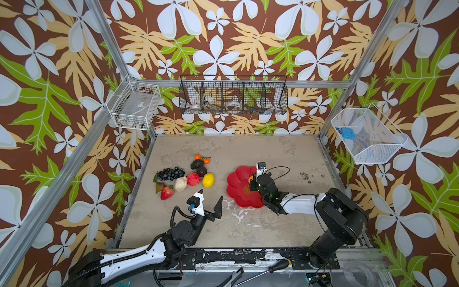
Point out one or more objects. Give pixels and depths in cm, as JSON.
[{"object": "white wire basket", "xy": [134, 105], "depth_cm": 86.9}, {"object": "blue object in basket", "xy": [347, 133], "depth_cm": 87.4}, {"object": "dark avocado", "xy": [195, 164], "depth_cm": 101.0}, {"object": "black base rail", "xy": [297, 258], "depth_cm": 75.9}, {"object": "black handled screwdriver", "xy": [281, 264], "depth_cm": 72.6}, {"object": "black pliers handle", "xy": [238, 273], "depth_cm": 72.1}]
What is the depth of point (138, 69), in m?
0.90
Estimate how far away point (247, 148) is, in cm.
116.1
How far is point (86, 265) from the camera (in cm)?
47.2
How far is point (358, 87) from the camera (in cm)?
93.8
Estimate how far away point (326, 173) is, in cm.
104.2
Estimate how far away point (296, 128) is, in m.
1.23
